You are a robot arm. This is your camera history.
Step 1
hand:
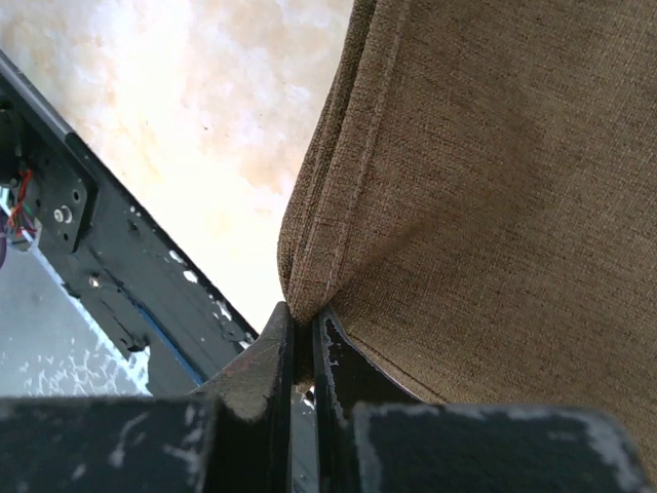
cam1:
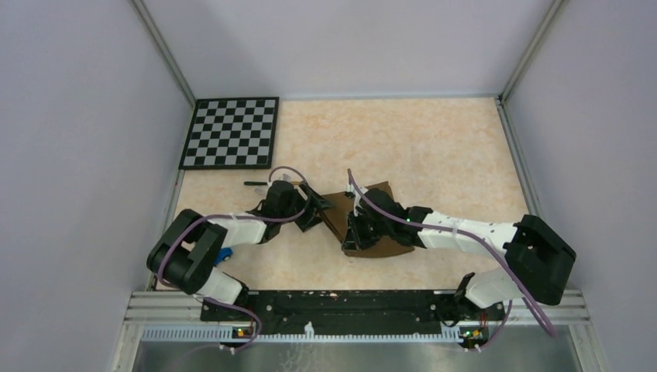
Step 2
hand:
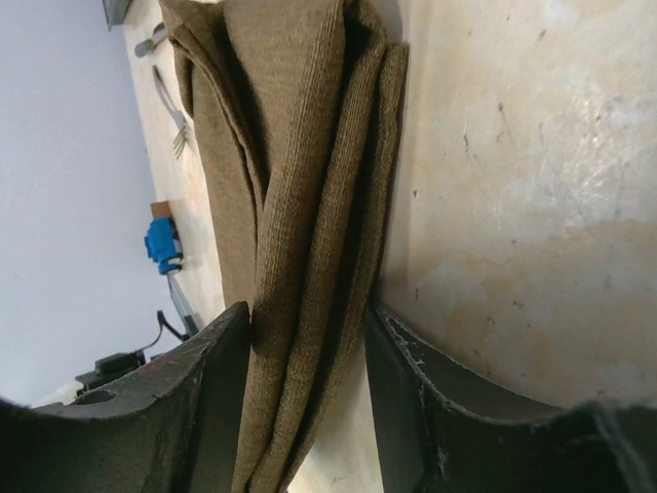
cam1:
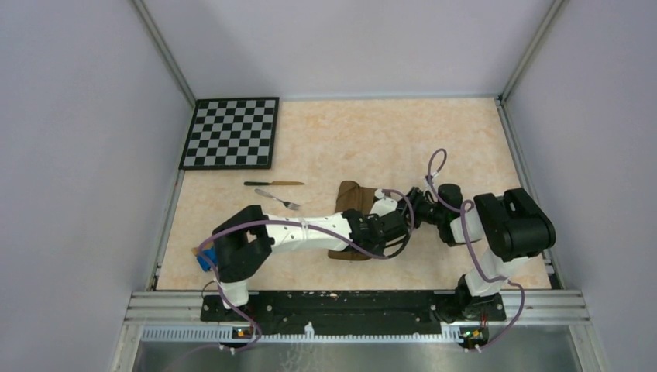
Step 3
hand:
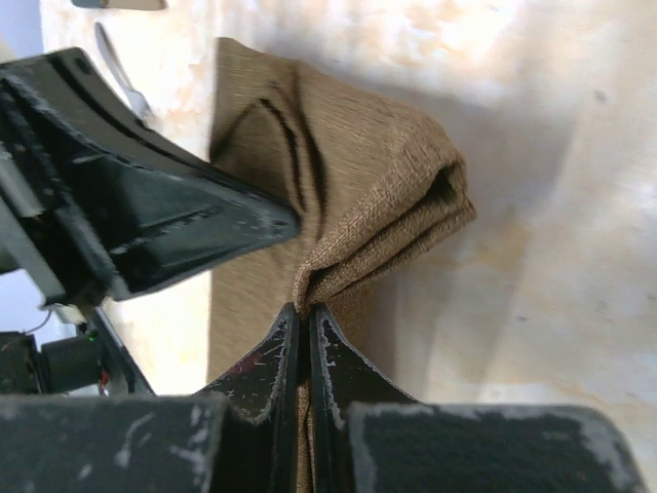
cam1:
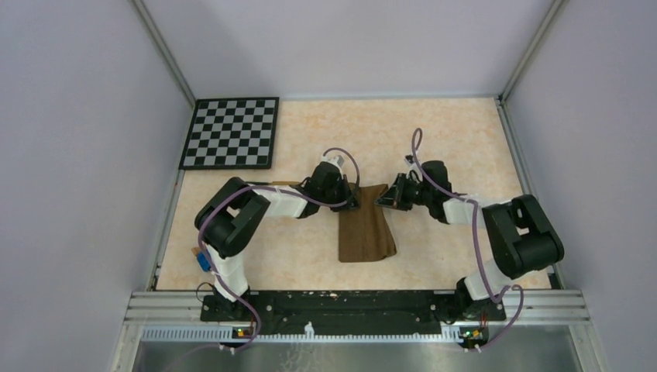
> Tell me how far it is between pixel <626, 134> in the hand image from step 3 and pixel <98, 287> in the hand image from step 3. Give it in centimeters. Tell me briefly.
Straight line: 19.2 cm.
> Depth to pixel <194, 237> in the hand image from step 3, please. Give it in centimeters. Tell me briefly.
19.3 cm from the camera.
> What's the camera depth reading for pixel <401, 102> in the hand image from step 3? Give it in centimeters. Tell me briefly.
About 16.1 cm.
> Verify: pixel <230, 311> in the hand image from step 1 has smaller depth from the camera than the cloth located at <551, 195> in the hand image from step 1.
no
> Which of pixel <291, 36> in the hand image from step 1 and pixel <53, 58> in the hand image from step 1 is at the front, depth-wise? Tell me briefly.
Pixel <291, 36> in the hand image from step 1 is nearer the lens.
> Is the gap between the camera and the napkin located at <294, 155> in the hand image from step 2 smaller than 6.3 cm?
no
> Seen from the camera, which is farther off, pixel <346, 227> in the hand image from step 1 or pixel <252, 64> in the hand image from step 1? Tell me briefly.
The farther one is pixel <252, 64> in the hand image from step 1.
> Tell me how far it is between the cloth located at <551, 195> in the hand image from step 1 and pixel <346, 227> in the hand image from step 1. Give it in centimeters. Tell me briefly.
I'd say 7.6 cm.
